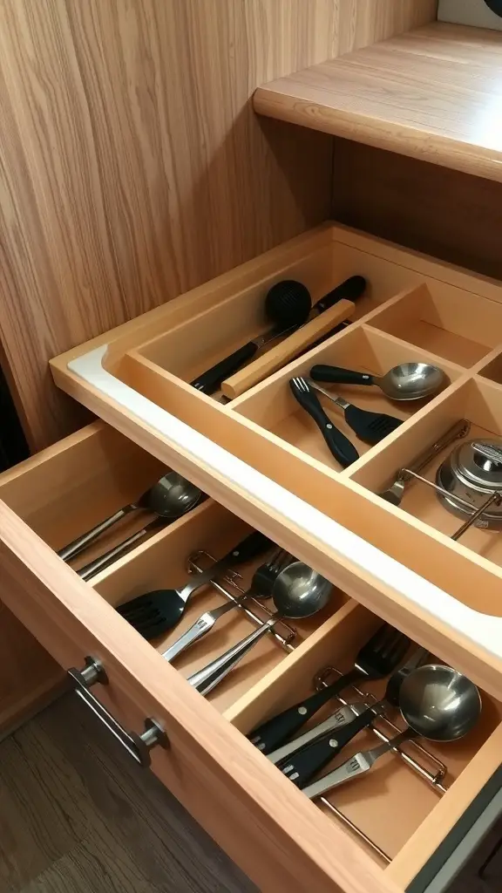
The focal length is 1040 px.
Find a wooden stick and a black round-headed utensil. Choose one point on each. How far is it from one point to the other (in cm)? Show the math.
Wooden stick: at (287, 349), depth: about 125.6 cm
Black round-headed utensil: at (283, 321), depth: about 130.8 cm
Gap across the image: about 4.1 cm
Depth gap = 130.8 - 125.6 = 5.2 cm
Total distance = sqrt(gap across the image^2 + depth gap^2) = sqrt(4.1^2 + 5.2^2) = 6.6 cm
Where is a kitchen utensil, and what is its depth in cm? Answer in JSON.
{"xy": [423, 716], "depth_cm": 102.2}
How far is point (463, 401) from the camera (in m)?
1.180
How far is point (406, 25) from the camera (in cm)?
132.1
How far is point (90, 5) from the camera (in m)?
1.018
